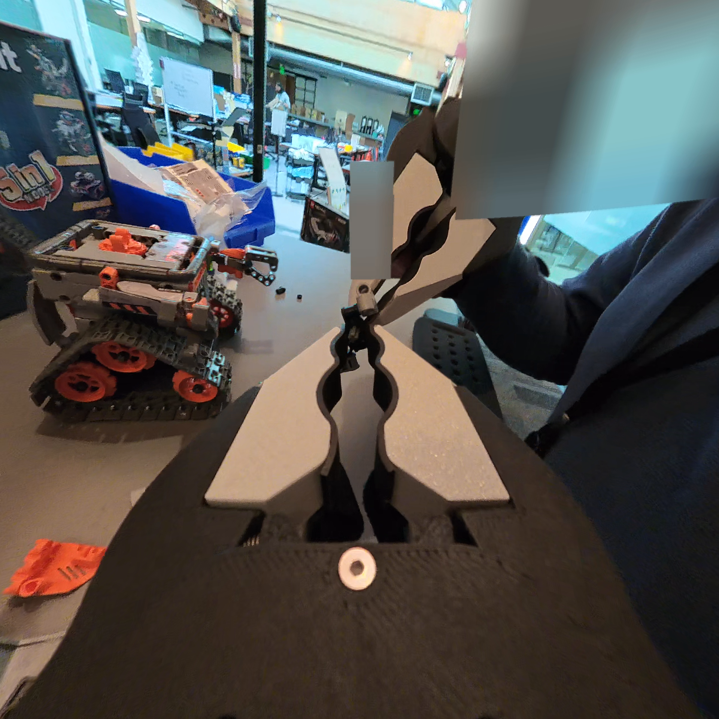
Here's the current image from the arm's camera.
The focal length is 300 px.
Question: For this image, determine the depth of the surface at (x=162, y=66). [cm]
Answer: About 451.8 centimeters

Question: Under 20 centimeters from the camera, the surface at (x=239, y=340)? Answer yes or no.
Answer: No

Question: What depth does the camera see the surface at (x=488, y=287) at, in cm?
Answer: About 28.6 centimeters

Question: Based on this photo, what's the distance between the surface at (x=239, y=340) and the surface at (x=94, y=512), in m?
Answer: About 0.202 meters

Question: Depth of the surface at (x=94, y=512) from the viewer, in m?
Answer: About 0.189 meters

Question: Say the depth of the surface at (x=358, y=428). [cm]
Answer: About 28.8 centimeters

